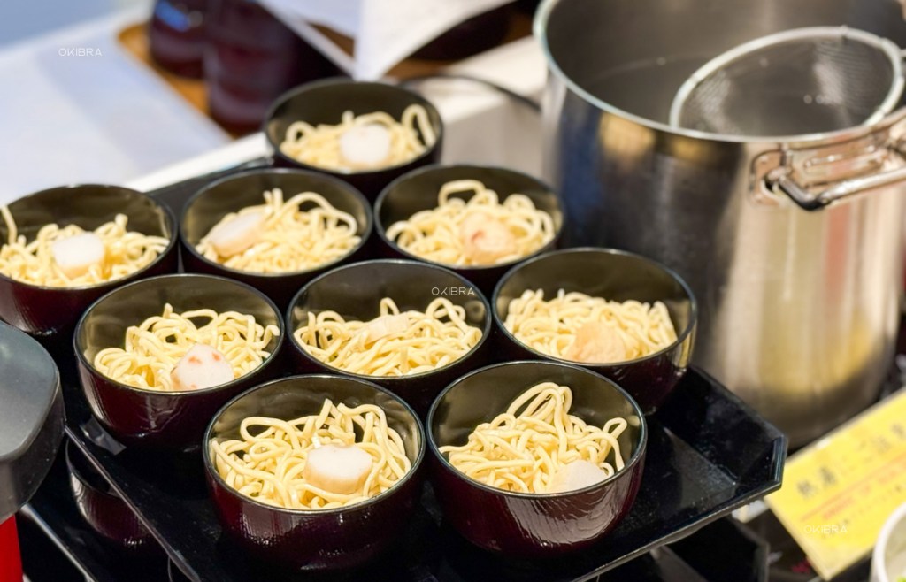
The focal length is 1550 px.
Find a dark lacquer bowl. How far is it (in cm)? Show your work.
Position in the image: (311, 525)
Endpoints: (295, 377), (333, 569)
Size in the image = √((333 − 295)² + (569 − 377)²) = 196 px
Actual size ≈ 9.8 cm
Depth = focal length × actual size ÷ size in the image = 1550 × 9.8 ÷ 196 = 77.5 cm
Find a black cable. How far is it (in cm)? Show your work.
Position in the image: (479, 80)
Endpoints: (400, 82), (539, 104)
Size in the image = √((539 − 400)² + (104 − 82)²) = 141 px
Actual size ≈ 11.1 cm
Depth = focal length × actual size ÷ size in the image = 1550 × 11.1 ÷ 141 = 122.0 cm
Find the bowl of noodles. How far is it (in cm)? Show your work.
Position in the image: (534, 457)
Endpoints: (429, 455), (643, 457)
Size in the image = √((643 − 429)² + (457 − 455)²) = 214 px
Actual size ≈ 11.5 cm
Depth = focal length × actual size ÷ size in the image = 1550 × 11.5 ÷ 214 = 83.3 cm
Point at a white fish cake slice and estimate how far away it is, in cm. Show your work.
Position in the image: (337, 468)
Endpoints: (303, 470), (371, 468)
Size in the image = √((371 − 303)² + (470 − 468)²) = 68 px
Actual size ≈ 3.5 cm
Depth = focal length × actual size ÷ size in the image = 1550 × 3.5 ÷ 68 = 79.8 cm
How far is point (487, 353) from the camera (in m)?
0.89
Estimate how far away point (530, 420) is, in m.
0.85
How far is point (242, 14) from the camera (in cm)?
144.4
